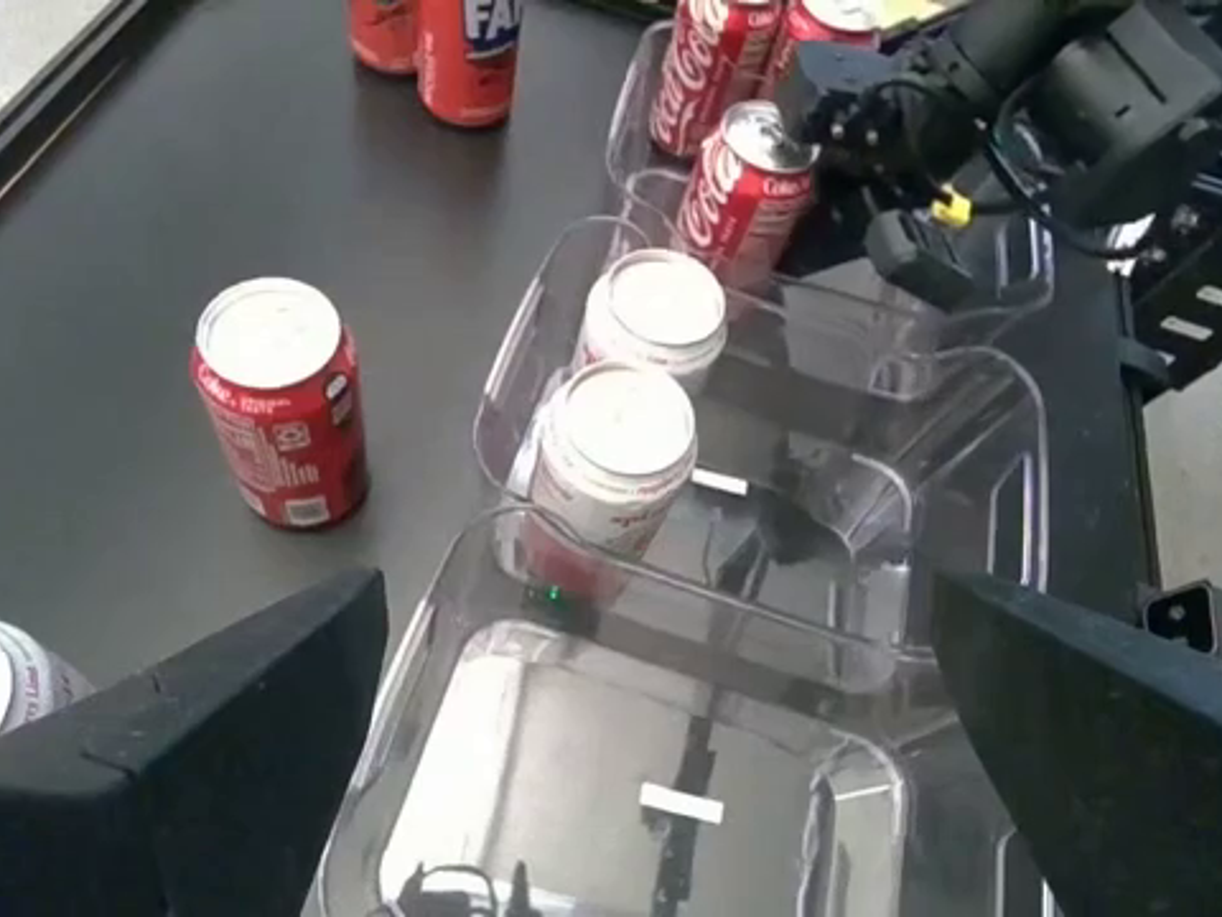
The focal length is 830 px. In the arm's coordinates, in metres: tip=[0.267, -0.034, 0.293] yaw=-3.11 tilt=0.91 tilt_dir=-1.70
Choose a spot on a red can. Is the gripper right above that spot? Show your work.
Red can: pixel (752, 187)
Going straight down, the gripper lands at: (484, 856)
Gap right in the image ≈ 0.106 m
Gap up in the image ≈ 0.298 m
Image right, in the arm's axes = (cos(yaw), sin(yaw)) = (cos(-3.11), sin(-3.11)) = (-1.000, -0.032)
Image up, in the arm's axes = (-sin(yaw), cos(yaw)) = (0.032, -1.000)
Move = gap right × image right + gap up × image up = 0.106 × (-1.000, -0.032) + 0.298 × (0.032, -1.000) = (-0.096, -0.301) m
Target = tip + move = (0.267, -0.034) + (-0.096, -0.301) = (0.171, -0.335) m
Distance to move = √((-0.096)² + (-0.301)²) = 0.316 m
Lined up (within 0.02 m)? 0.316 ≥ 0.02, so no
